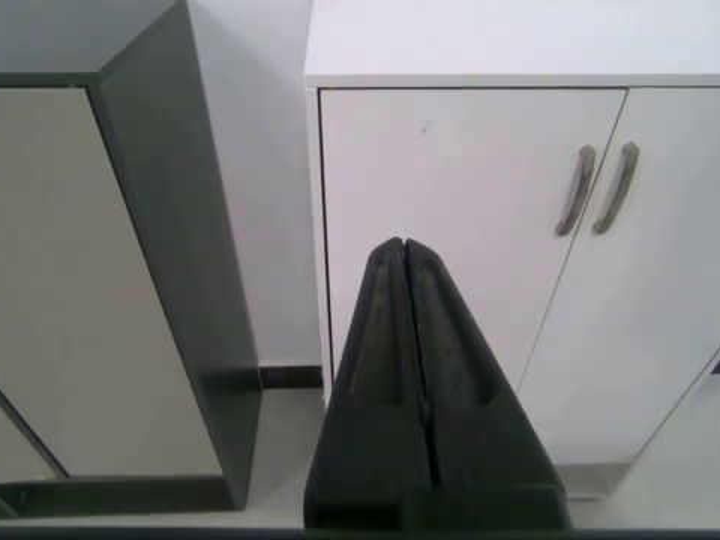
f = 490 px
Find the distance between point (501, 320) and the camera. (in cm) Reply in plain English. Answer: In this image, the depth of point (501, 320) is roughly 62.2 cm.
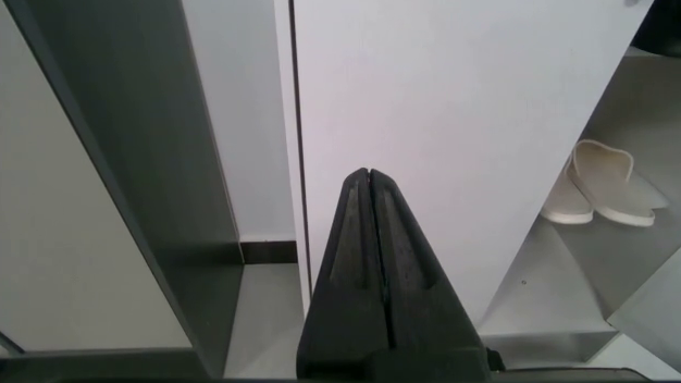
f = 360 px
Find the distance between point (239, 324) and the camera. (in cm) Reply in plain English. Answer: In this image, the depth of point (239, 324) is roughly 78.5 cm.
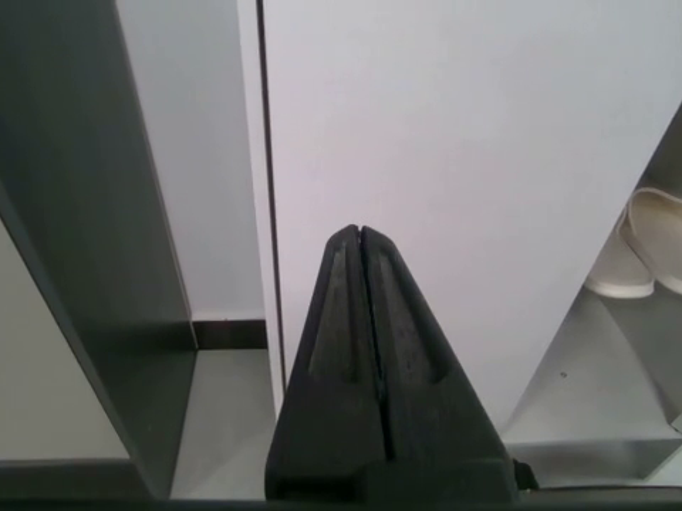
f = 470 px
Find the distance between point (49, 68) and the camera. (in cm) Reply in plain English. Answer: In this image, the depth of point (49, 68) is roughly 37.4 cm.
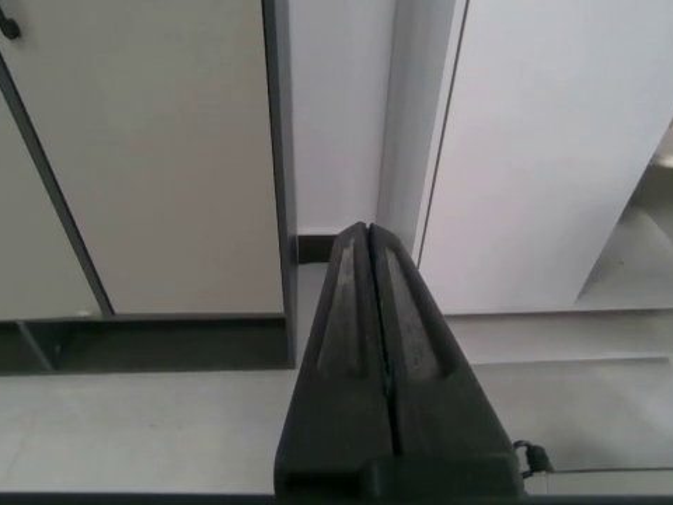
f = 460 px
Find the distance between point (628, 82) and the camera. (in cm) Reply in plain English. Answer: In this image, the depth of point (628, 82) is roughly 51.0 cm.
